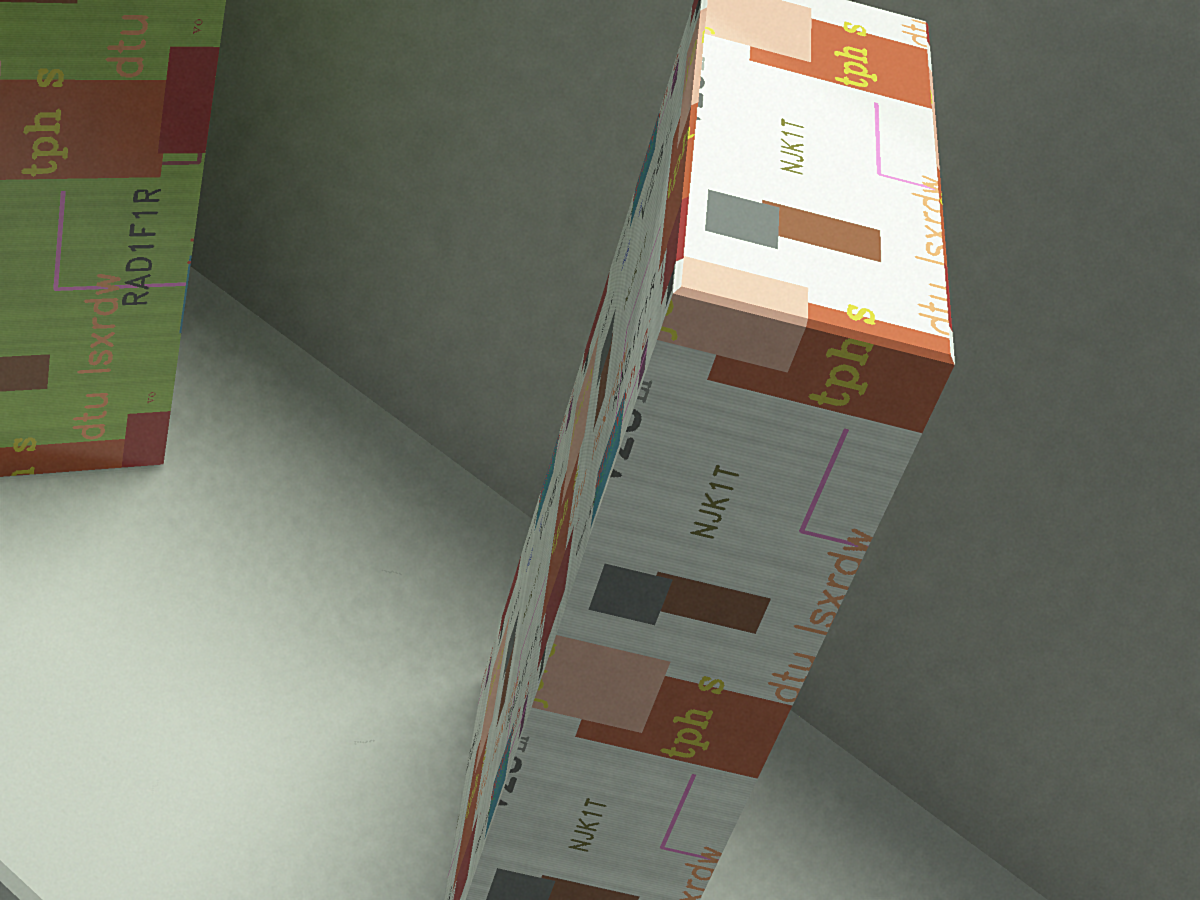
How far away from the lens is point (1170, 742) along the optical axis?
38.1 centimetres

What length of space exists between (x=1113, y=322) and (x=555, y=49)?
125 millimetres

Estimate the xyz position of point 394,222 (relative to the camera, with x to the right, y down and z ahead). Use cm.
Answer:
(-4.7, -5.1, 44.9)

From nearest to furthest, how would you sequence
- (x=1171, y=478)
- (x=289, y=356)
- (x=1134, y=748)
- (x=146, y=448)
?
(x=1171, y=478)
(x=1134, y=748)
(x=146, y=448)
(x=289, y=356)

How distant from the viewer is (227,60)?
45.9 cm

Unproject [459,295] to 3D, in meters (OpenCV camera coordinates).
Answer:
(-0.032, -0.035, 0.446)

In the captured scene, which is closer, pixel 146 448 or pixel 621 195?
pixel 621 195

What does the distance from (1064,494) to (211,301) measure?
22.5 cm

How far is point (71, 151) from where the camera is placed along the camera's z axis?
1.245 ft

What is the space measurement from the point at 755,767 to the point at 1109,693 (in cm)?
11.1

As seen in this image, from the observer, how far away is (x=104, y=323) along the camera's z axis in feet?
1.352

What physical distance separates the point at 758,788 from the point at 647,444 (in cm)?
17.7

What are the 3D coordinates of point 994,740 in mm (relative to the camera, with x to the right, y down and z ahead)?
(81, 60, 408)

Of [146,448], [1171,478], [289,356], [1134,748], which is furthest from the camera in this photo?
[289,356]

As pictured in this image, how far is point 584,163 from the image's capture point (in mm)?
407

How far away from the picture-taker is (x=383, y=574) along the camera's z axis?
440 mm

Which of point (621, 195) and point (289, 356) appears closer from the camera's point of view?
point (621, 195)

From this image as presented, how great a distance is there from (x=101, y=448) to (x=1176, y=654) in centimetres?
23.1

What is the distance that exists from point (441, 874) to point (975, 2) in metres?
0.191

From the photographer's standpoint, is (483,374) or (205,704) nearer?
(205,704)

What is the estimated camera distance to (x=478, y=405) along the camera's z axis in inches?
18.04

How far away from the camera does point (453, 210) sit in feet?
1.429

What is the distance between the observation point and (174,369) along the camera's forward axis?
42.8 cm
